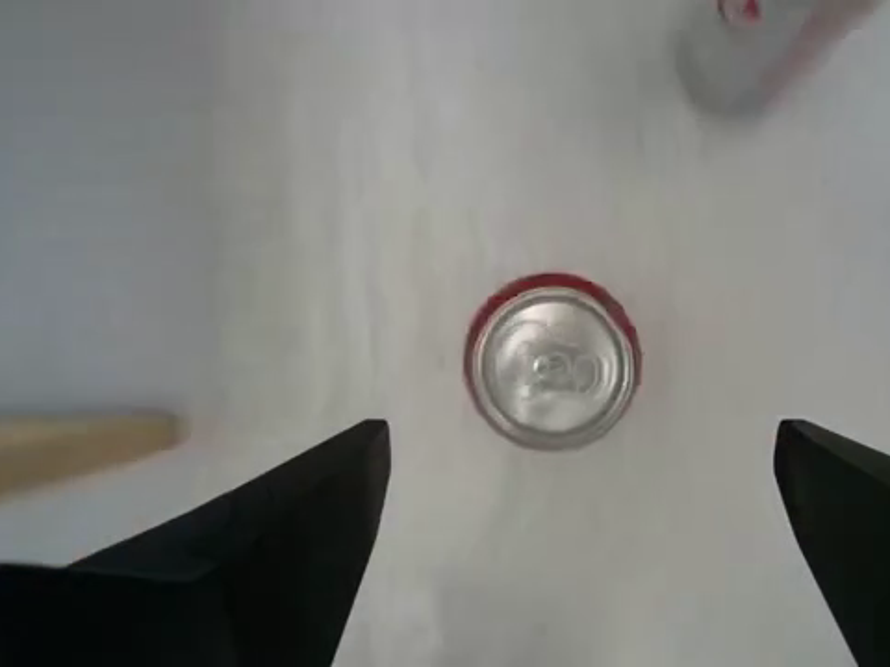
[request] Given the gripper's current pointing direction, how far ahead of the fingertips is the can seen at (x=551, y=345)? Tell me briefly.
[reply] Still 8.2 in.
[request] Check whether the end effector's approach axis comes within 1 in of the can seen at (x=551, y=345). Yes or no?
[reply] no
